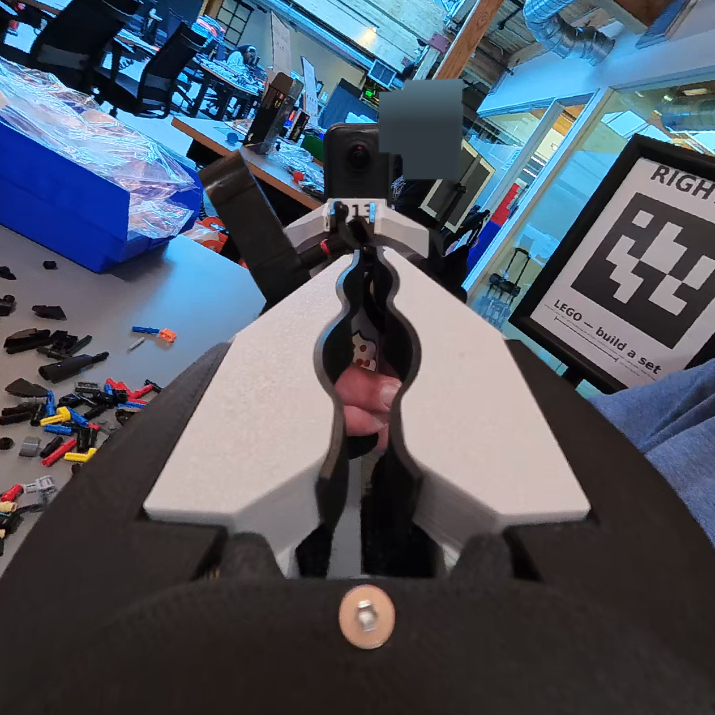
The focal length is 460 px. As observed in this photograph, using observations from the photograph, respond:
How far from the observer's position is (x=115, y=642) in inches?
2.05

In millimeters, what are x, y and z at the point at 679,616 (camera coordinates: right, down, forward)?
(37, 29, 56)

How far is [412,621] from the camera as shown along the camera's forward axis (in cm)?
5.3

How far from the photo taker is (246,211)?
0.141m

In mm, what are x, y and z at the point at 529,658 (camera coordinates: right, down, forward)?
(17, 30, 50)

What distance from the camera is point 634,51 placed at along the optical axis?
135.23 inches

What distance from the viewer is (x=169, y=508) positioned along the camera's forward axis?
6.8 cm

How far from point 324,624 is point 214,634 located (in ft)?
0.038

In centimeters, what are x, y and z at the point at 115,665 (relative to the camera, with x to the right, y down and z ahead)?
(-2.4, 3.0, 5.1)

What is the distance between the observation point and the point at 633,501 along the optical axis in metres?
0.067

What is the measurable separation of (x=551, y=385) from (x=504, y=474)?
0.075 feet

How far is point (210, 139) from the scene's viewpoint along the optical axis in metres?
1.535

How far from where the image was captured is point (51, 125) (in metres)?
0.449

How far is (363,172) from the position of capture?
0.931 feet
